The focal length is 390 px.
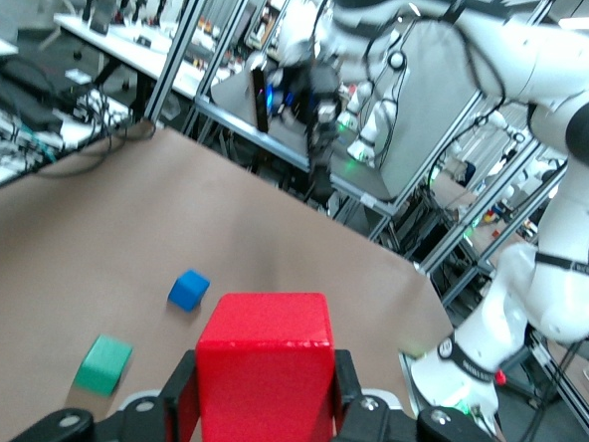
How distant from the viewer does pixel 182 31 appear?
123.0 centimetres

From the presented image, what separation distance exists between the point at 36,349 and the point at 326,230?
1008 mm

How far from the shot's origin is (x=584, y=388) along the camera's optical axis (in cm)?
141.1

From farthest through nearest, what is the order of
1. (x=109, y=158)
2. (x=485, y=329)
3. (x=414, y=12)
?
(x=109, y=158) → (x=485, y=329) → (x=414, y=12)

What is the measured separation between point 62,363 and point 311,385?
515mm

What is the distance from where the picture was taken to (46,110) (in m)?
1.003

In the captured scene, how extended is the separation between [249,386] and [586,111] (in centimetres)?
67.3

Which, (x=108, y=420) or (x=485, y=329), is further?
(x=485, y=329)

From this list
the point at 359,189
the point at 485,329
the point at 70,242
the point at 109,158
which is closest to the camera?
the point at 70,242

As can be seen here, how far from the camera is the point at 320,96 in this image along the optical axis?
0.565 m

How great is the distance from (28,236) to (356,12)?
652 millimetres

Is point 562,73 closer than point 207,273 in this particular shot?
Yes

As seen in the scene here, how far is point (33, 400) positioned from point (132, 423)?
48.3cm

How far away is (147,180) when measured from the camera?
3.379 ft

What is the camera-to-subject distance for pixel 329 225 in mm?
1455

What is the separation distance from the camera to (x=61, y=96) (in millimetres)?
1057

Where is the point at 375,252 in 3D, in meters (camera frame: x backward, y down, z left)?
(-1.471, 0.120, -0.308)

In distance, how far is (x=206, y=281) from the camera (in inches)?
29.47

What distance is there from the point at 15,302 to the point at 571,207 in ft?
3.054

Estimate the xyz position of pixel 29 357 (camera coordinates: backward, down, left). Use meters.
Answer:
(-0.503, 0.182, 0.352)

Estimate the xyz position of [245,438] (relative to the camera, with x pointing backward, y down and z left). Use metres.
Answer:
(-0.146, 0.083, 0.019)

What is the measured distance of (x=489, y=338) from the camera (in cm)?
81.9

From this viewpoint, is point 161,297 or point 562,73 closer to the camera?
point 562,73
